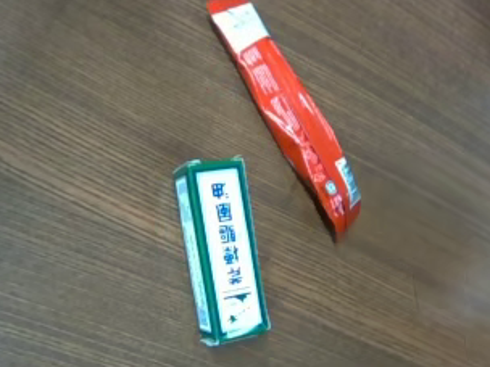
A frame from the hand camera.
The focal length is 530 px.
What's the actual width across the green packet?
36 millimetres
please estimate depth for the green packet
271 millimetres
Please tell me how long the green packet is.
93 millimetres
